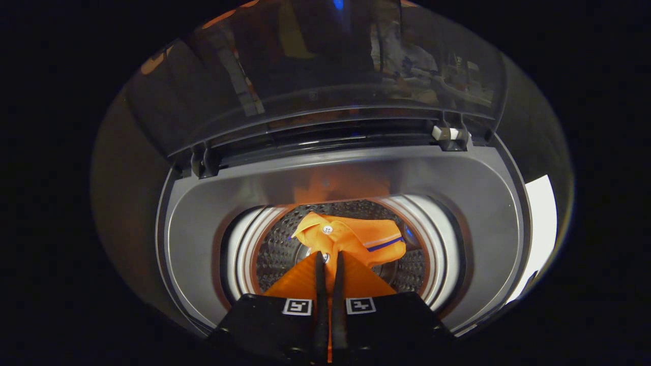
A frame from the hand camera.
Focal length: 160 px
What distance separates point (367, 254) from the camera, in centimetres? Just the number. 15.6
